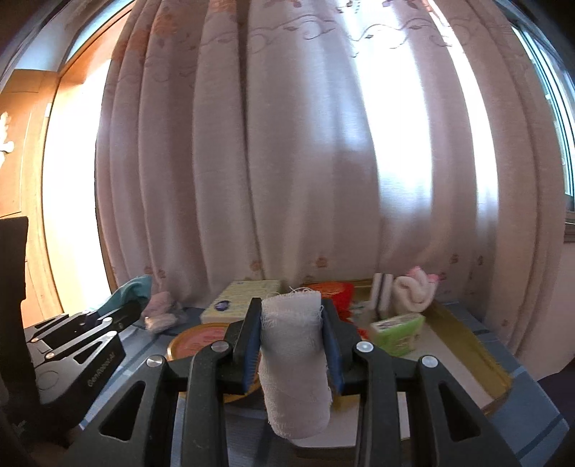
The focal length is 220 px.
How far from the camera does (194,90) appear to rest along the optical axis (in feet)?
0.92

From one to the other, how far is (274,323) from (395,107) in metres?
0.35

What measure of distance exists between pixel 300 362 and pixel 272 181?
280 mm

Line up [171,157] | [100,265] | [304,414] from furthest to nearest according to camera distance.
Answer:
[100,265] → [171,157] → [304,414]

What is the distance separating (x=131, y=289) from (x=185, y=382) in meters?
0.14

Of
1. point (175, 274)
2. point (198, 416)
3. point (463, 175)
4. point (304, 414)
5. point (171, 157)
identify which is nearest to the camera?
point (198, 416)

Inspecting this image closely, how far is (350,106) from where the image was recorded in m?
0.26

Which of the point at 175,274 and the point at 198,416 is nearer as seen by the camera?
the point at 198,416

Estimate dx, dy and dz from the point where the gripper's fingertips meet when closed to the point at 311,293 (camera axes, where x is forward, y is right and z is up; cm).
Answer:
(-1.6, 1.0, 1.2)

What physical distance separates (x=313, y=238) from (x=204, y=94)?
30.3 cm

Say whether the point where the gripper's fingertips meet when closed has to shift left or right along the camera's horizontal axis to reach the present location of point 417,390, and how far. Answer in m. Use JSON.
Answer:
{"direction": "right", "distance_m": 0.044}

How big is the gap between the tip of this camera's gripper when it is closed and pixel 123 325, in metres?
0.14

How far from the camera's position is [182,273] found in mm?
377

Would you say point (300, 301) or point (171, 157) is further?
point (171, 157)

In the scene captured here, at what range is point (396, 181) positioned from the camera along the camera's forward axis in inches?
11.65

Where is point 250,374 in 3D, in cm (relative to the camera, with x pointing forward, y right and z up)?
(7.5, -1.5, -4.9)

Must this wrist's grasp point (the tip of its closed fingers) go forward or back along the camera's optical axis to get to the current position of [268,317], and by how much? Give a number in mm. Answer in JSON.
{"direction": "back", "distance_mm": 26}

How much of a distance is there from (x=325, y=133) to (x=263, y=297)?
0.25m

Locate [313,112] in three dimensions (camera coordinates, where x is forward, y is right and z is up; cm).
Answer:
(27.7, 3.4, 19.4)

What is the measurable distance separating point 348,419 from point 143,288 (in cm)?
21.7

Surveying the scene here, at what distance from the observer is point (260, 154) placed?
0.32m

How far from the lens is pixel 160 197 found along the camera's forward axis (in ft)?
1.06

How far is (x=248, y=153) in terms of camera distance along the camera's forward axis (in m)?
0.32

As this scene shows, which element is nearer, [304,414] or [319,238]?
[304,414]

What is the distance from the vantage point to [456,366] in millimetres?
171

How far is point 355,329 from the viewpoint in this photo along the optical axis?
91 mm

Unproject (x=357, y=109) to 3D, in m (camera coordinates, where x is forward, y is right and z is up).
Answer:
(0.266, 0.098, 0.201)
